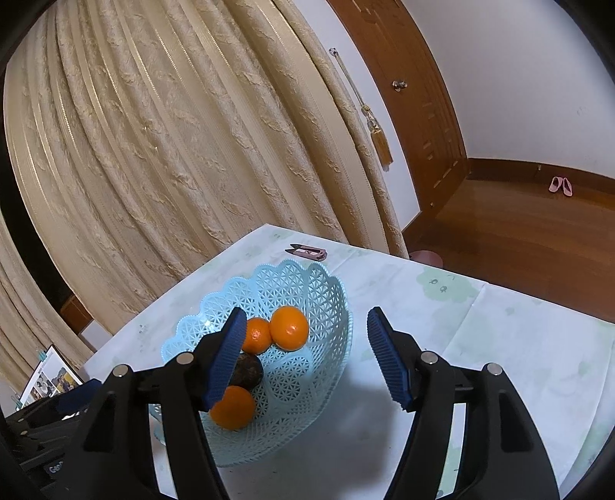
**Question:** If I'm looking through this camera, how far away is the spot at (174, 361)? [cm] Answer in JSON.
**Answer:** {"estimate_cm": 7.0}

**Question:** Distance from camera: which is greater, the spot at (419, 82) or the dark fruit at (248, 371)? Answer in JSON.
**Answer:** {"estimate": "spot at (419, 82)"}

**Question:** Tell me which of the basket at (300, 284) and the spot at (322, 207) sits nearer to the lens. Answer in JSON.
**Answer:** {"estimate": "basket at (300, 284)"}

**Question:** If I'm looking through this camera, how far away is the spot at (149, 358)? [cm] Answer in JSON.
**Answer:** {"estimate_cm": 31.3}

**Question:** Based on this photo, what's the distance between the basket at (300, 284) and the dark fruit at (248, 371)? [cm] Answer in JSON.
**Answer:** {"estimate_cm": 10.1}

